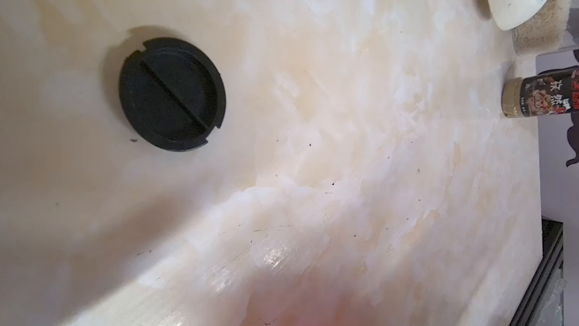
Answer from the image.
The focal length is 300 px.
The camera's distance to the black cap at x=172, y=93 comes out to 11 centimetres.
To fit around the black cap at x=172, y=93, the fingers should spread 4 centimetres.
